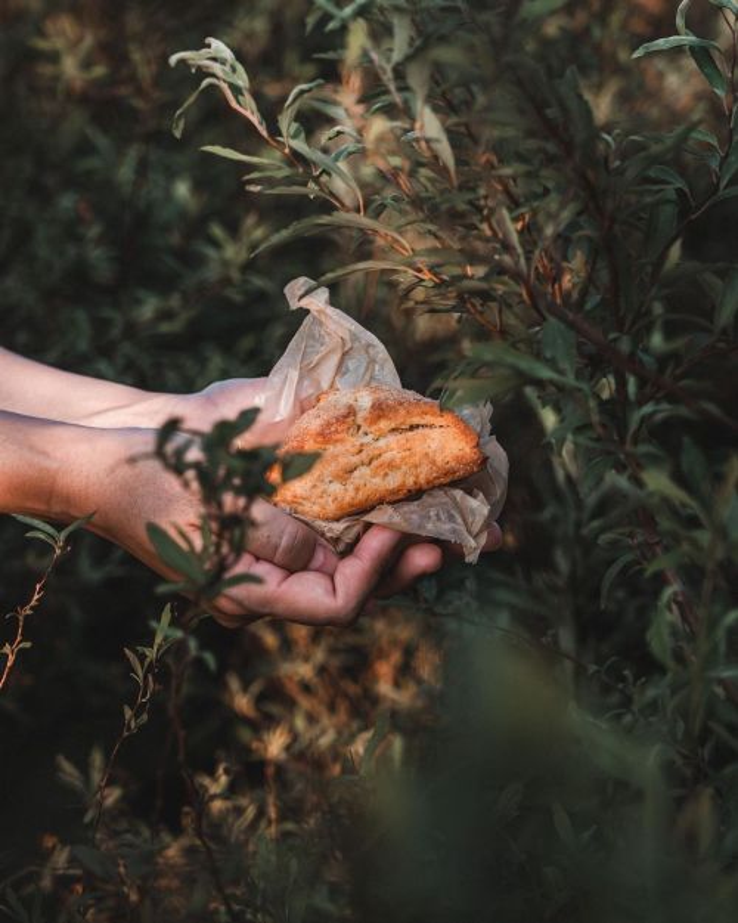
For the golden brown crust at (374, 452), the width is 6.9 centimetres.
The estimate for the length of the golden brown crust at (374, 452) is 12.3 centimetres.
